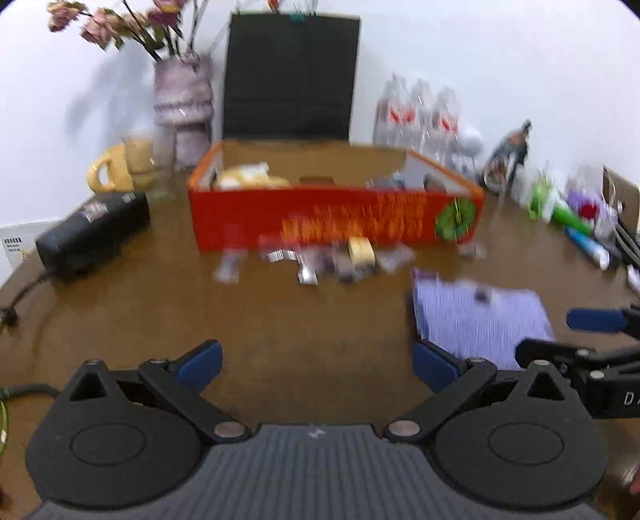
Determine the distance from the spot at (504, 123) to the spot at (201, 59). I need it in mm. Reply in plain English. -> roughly 774 millimetres
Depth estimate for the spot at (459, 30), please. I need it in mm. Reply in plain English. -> Somewhere near 498 millimetres.
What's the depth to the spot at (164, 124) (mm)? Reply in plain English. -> Approximately 488 millimetres.
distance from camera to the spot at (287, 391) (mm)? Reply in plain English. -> It's about 171 millimetres away.
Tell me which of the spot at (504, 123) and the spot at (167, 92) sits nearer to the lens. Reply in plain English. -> The closer one is the spot at (167, 92).
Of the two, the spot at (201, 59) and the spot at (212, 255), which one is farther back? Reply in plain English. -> The spot at (201, 59) is further away.
